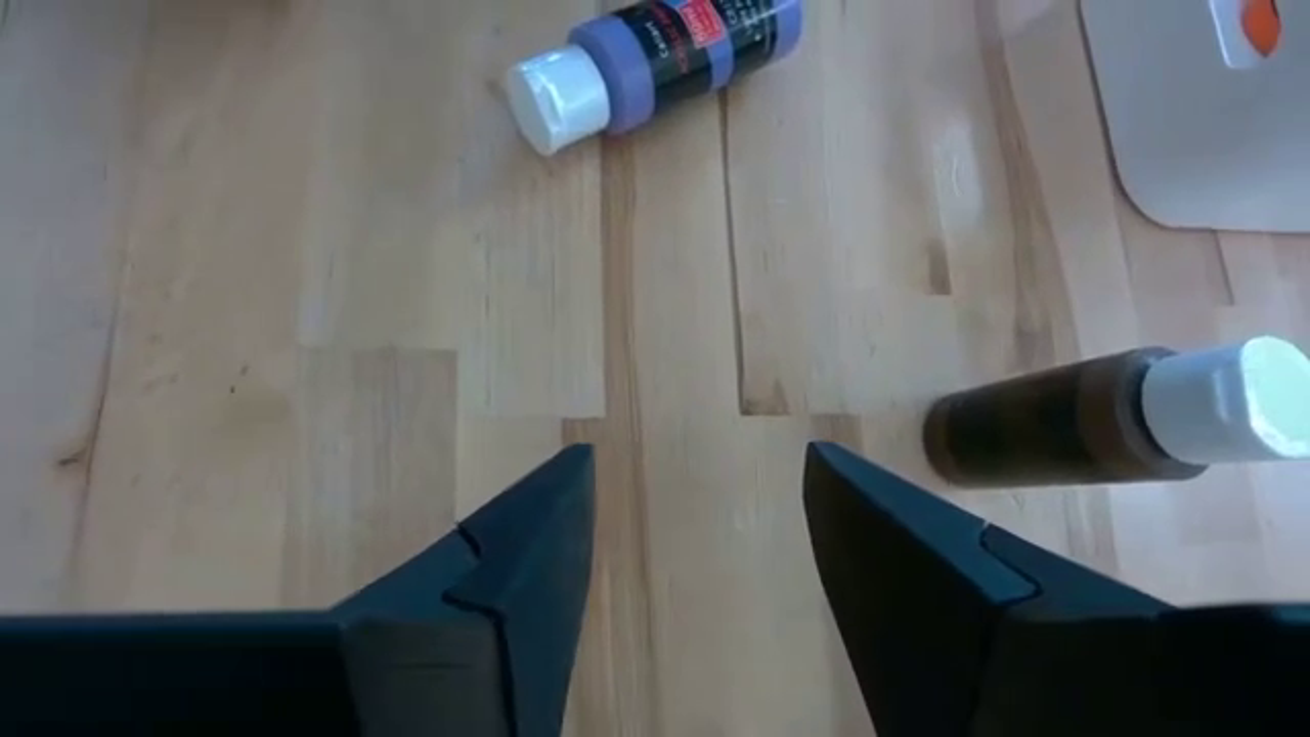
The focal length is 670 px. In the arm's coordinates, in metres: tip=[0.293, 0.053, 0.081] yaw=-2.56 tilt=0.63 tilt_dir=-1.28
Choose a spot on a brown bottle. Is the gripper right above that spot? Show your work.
Brown bottle: at (1049, 428)
Going straight down, the gripper lands at: (622, 499)
Error right in the picture ≈ 0.108 m
Error up in the picture ≈ 0.017 m
Picture right, in the arm's axes = (cos(yaw), sin(yaw)) = (cos(-2.56), sin(-2.56)) = (-0.836, -0.549)
Picture up, in the arm's axes = (-sin(yaw), cos(yaw)) = (0.549, -0.836)
Move = error right × picture right + error up × picture up = 0.108 × (-0.836, -0.549) + 0.017 × (0.549, -0.836) = (-0.081, -0.074) m
New position = tip + move = (0.293, 0.053) + (-0.081, -0.074) = (0.212, -0.021) m
Distance to move = √((-0.081)² + (-0.074)²) = 0.110 m
Lined up (within 0.02 m)? 0.110 ≥ 0.02, so no
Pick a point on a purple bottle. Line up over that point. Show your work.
Purple bottle: at (666, 50)
Going straight down, the gripper lands at: (622, 499)
Error right in the picture ≈ 0.005 m
Error up in the picture ≈ 0.130 m
Picture right, in the arm's axes = (cos(yaw), sin(yaw)) = (cos(-2.56), sin(-2.56)) = (-0.836, -0.549)
Picture up, in the arm's axes = (-sin(yaw), cos(yaw)) = (0.549, -0.836)
Move = error right × picture right + error up × picture up = 0.005 × (-0.836, -0.549) + 0.130 × (0.549, -0.836) = (0.067, -0.111) m
New position = tip + move = (0.293, 0.053) + (0.067, -0.111) = (0.360, -0.058) m
Distance to move = √(0.067² + (-0.111)²) = 0.130 m
Lined up to begin with (within 0.02 m)? 0.130 ≥ 0.02, so no
